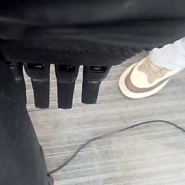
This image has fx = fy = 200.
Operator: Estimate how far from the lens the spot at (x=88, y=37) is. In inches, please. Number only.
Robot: 2.5
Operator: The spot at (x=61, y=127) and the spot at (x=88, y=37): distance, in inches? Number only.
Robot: 21.5
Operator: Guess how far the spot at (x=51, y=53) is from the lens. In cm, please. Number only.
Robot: 7.4
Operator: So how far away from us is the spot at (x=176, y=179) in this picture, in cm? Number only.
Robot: 60.0
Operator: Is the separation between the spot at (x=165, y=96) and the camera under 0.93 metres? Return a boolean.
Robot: True
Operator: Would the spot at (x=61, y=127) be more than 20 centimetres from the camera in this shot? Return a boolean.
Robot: True
